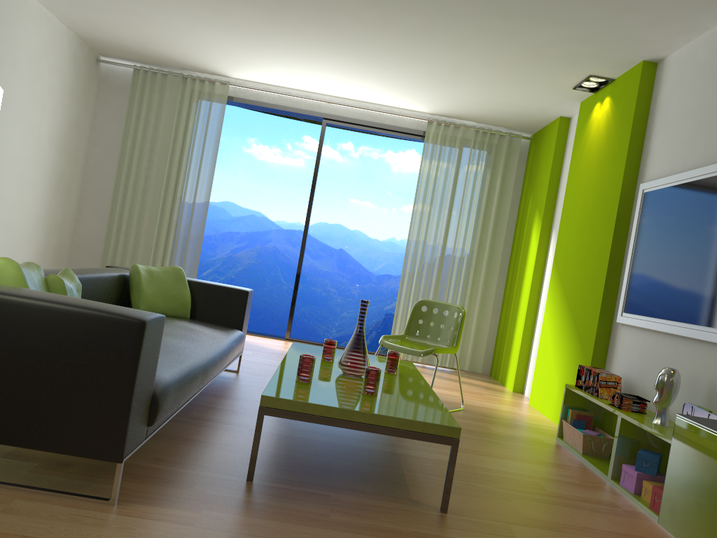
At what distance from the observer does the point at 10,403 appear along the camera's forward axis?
2.00 meters

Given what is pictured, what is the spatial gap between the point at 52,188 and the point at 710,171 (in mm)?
5506

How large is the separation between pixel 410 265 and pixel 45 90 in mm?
3827

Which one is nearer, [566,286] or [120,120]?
[566,286]

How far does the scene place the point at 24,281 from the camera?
2310 millimetres

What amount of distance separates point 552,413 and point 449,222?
97.5 inches

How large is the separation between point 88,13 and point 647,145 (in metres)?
4.56

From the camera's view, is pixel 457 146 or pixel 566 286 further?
pixel 457 146

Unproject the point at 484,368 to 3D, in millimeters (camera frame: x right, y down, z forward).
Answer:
(1364, 1076, 6741)

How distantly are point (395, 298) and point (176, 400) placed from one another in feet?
34.2

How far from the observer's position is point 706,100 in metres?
3.56

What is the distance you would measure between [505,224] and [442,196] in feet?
2.42

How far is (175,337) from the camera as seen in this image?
3.36 metres

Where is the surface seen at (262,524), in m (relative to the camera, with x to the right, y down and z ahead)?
(-0.32, 0.86, 2.09)

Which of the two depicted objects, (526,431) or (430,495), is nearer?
(430,495)

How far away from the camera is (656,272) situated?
147 inches

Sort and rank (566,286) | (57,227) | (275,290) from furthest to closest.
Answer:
(275,290), (57,227), (566,286)

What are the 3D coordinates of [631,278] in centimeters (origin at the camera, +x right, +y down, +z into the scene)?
(177, 6, 403)

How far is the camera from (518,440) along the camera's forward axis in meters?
3.94

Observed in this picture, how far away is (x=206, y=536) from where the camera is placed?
1.93 meters

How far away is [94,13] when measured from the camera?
17.1 feet

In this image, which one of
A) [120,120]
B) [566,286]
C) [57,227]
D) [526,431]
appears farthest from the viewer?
[120,120]

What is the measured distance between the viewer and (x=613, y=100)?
15.3 feet
